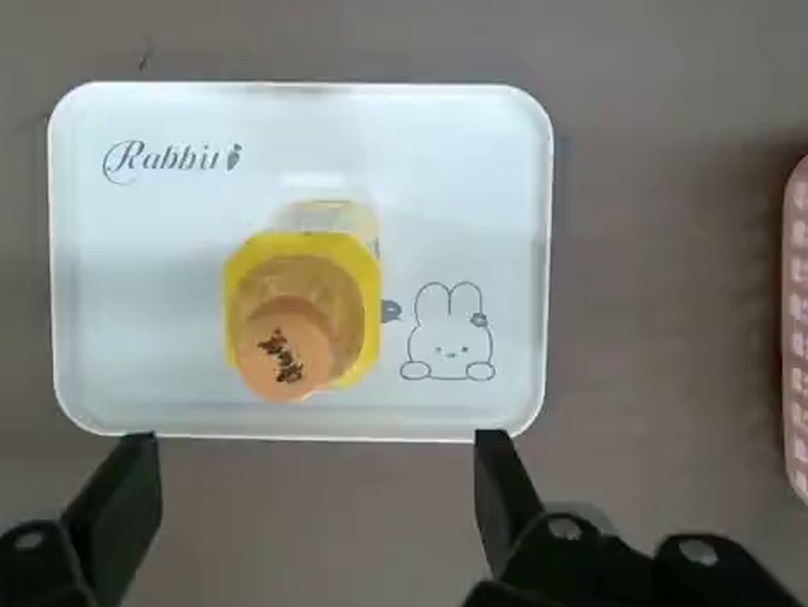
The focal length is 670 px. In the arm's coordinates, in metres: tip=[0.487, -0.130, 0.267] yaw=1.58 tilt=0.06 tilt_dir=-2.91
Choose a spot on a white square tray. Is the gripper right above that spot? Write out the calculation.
White square tray: at (171, 174)
Spot straight below the gripper: (332, 383)
Offset right in the image ≈ -0.111 m
Offset up in the image ≈ 0.063 m
Image right, in the arm's axes = (cos(yaw), sin(yaw)) = (cos(1.58), sin(1.58)) = (-0.009, 1.000)
Image up, in the arm's axes = (-sin(yaw), cos(yaw)) = (-1.000, -0.009)
Move = offset right · image right + offset up · image up = -0.111 · (-0.009, 1.000) + 0.063 · (-1.000, -0.009) = (-0.062, -0.112) m
Goal = tip + move = (0.487, -0.130) + (-0.062, -0.112) = (0.425, -0.242) m
Length of the move = √((-0.062)² + (-0.112)²) = 0.128 m
Lined up (within 0.02 m)? 0.128 ≥ 0.02, so no
